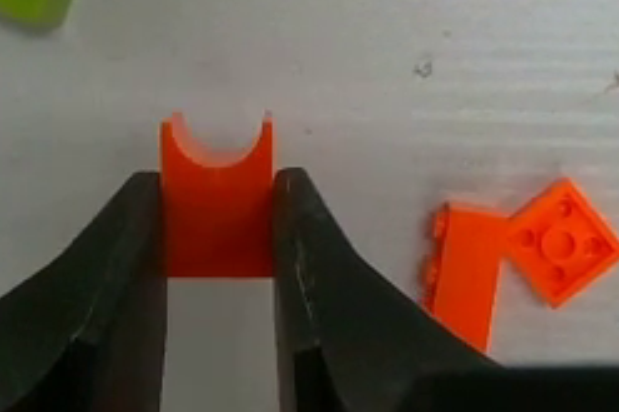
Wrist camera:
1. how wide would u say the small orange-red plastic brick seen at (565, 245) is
The small orange-red plastic brick seen at (565, 245) measures 1.6cm across.
